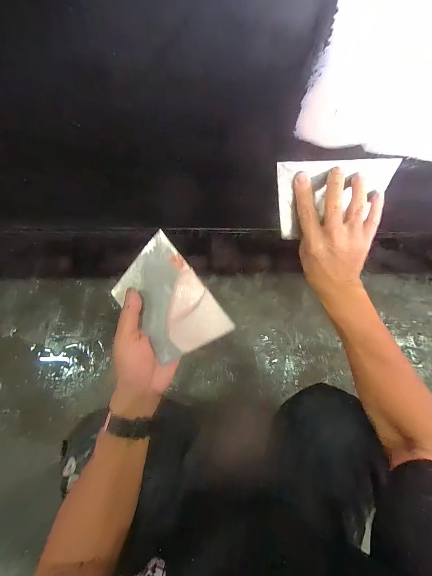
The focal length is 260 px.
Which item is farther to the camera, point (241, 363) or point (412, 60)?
point (241, 363)

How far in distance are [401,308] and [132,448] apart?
3.128 ft

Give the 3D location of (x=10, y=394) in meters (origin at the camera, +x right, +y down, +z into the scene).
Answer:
(-0.562, 0.292, 0.704)

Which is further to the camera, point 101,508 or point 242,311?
point 242,311

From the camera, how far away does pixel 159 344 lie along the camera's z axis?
0.31 meters

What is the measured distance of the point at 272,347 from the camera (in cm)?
78.5

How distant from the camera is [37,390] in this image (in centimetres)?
72.7

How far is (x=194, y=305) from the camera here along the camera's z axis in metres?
0.30

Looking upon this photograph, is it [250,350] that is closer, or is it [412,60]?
[412,60]

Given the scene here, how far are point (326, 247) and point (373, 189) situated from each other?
104 mm

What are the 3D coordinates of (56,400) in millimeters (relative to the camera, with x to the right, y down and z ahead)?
(-459, 324, 737)

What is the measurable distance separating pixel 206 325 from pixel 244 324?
0.51m

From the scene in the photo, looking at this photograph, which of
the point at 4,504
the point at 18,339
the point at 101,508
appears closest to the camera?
the point at 101,508

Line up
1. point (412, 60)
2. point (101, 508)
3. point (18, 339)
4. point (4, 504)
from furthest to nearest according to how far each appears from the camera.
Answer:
point (18, 339) → point (4, 504) → point (412, 60) → point (101, 508)

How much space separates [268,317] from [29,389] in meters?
0.72

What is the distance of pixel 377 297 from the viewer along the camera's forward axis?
861 mm

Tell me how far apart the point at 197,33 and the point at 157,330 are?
33.6 centimetres

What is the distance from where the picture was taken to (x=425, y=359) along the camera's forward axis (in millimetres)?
785

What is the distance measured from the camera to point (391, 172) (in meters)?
0.32

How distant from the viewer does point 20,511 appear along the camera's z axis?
2.103 ft

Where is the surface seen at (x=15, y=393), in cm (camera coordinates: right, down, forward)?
(-55.4, 29.2, 70.9)

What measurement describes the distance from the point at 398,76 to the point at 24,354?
3.334ft

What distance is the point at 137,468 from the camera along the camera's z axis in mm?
315
